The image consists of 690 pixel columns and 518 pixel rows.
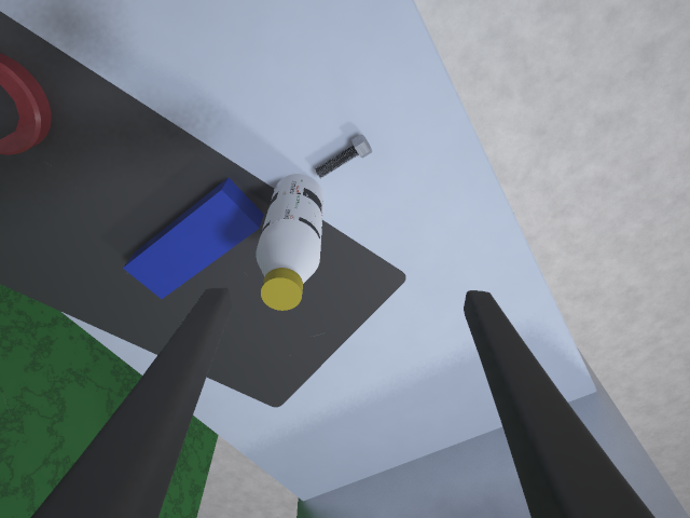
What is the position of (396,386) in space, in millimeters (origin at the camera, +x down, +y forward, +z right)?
(183, 622, 73)

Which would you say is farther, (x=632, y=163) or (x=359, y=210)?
(x=632, y=163)

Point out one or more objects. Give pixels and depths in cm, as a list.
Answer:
- block [195,240]: 45.0 cm
- bolt [346,155]: 42.4 cm
- bottle [290,241]: 34.0 cm

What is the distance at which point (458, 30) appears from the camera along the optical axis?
3.652 ft

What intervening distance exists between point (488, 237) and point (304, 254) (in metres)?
0.25

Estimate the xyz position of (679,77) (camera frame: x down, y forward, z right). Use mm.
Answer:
(-494, 1182, 910)

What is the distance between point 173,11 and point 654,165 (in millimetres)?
1443

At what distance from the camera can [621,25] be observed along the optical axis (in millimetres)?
1112

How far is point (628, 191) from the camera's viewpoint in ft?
4.47

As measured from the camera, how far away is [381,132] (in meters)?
0.43

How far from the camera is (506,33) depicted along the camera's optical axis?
111.9 cm

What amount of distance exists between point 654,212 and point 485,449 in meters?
1.17

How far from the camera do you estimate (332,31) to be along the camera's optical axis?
37.8 centimetres

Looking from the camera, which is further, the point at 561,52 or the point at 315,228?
the point at 561,52

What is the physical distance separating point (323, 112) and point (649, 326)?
5.802 feet

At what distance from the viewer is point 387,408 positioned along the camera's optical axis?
25.45 inches

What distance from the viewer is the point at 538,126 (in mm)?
1248

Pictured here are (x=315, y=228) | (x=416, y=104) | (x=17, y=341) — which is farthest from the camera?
(x=17, y=341)
